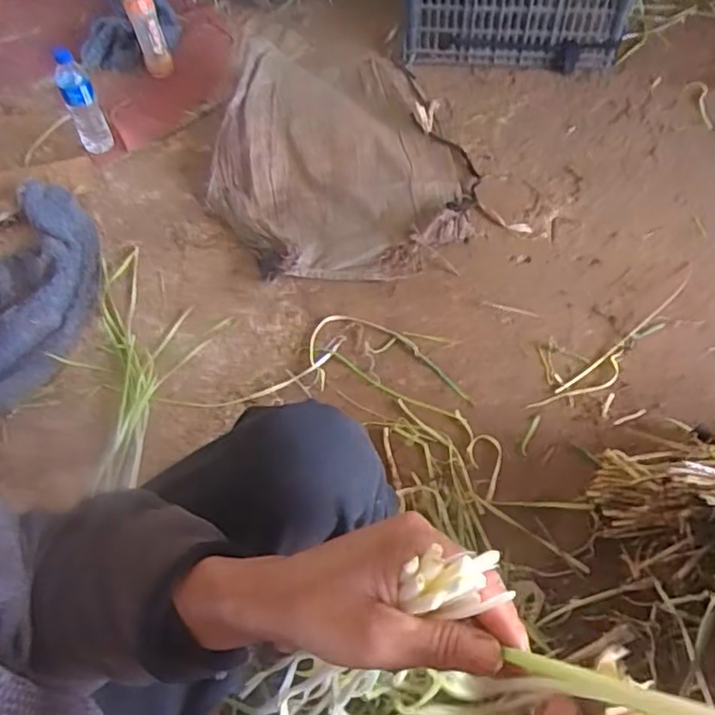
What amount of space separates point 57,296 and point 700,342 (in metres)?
1.098

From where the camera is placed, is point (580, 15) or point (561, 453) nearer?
point (561, 453)

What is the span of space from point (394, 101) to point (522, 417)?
802 mm

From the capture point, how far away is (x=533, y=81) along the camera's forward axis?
143.5 cm

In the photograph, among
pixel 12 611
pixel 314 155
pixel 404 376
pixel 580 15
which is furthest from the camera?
pixel 580 15

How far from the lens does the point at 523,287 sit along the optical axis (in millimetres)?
1089

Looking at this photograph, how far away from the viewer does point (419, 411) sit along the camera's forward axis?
95.2 centimetres

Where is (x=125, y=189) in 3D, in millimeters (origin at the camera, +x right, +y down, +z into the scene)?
(-486, -351, 1300)

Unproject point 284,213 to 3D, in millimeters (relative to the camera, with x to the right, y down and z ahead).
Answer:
(-148, -292, 1253)

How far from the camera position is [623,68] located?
1450 millimetres

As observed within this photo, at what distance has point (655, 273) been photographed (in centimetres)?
111.0

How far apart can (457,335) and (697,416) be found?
0.379 meters

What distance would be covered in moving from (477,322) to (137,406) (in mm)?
573

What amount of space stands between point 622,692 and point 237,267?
3.351ft

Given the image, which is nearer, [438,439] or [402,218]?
[438,439]

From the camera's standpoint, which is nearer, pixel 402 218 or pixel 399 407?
pixel 399 407

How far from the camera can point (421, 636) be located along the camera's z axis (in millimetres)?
270

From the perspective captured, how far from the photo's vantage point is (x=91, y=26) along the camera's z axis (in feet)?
4.932

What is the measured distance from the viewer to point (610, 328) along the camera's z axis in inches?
40.83

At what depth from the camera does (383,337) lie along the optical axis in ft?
3.418

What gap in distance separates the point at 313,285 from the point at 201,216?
0.292 metres

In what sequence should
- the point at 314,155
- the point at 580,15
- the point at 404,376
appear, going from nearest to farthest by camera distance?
the point at 404,376 → the point at 314,155 → the point at 580,15

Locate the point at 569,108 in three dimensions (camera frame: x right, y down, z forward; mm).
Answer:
(474, -557, 1386)
